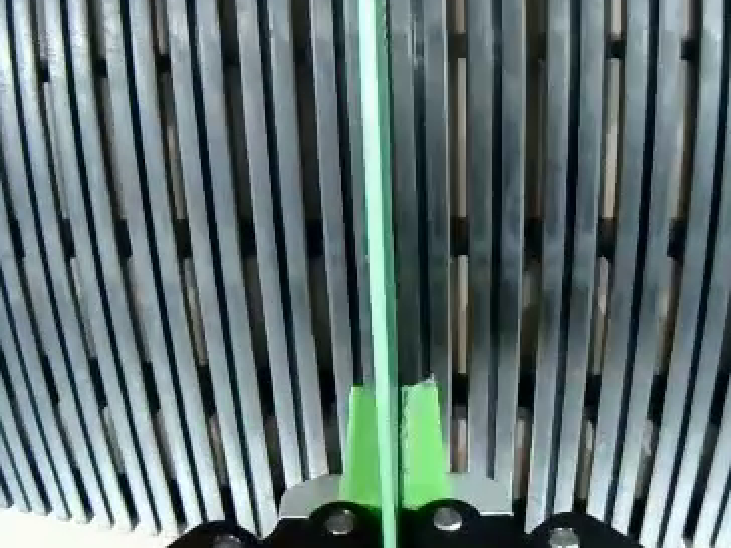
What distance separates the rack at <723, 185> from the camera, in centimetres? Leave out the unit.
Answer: 14.4
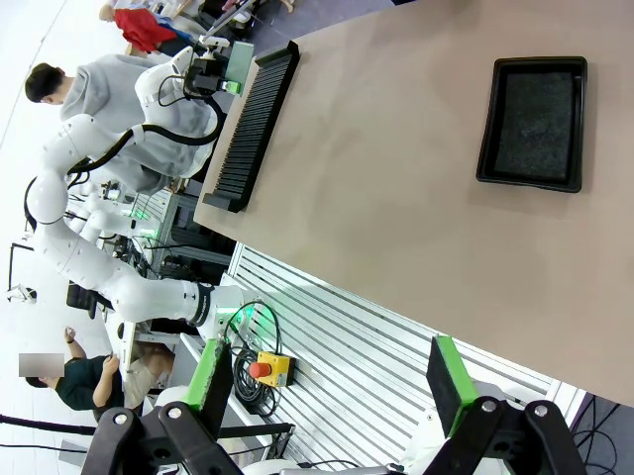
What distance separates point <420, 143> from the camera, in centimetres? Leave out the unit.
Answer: 52.9
